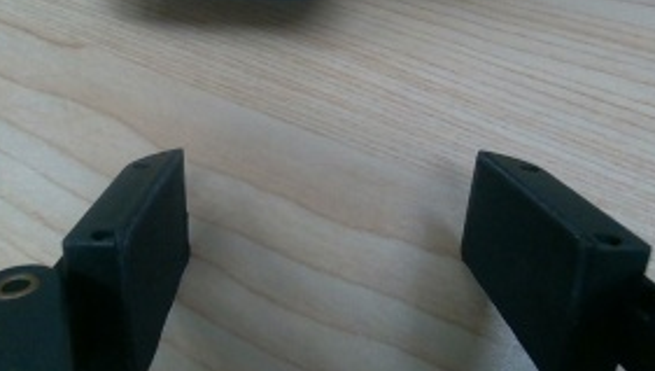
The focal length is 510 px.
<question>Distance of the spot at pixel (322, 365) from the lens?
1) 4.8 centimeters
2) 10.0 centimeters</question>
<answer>2</answer>
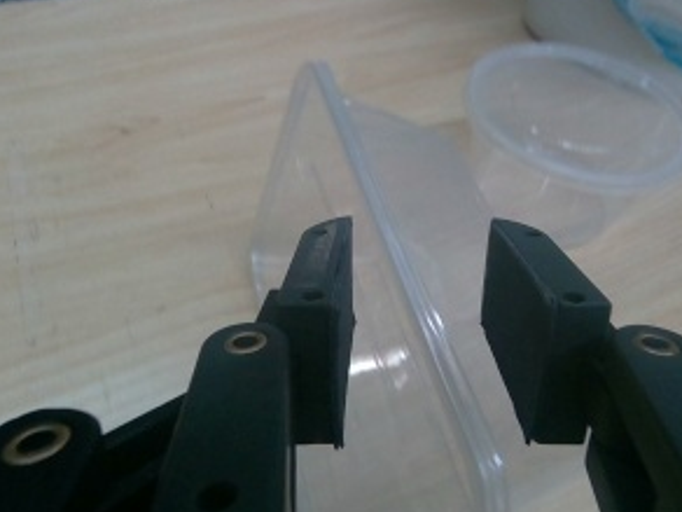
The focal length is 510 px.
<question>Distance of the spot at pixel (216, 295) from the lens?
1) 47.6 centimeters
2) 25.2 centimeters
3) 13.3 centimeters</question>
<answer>2</answer>
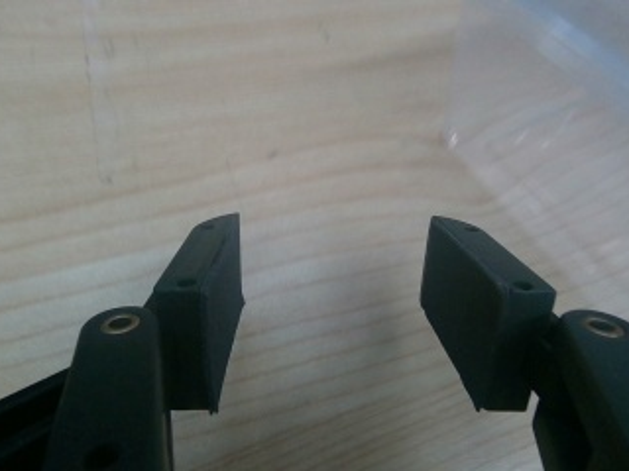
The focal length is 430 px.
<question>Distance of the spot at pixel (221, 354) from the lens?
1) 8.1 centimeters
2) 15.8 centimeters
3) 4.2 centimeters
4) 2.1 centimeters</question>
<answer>1</answer>
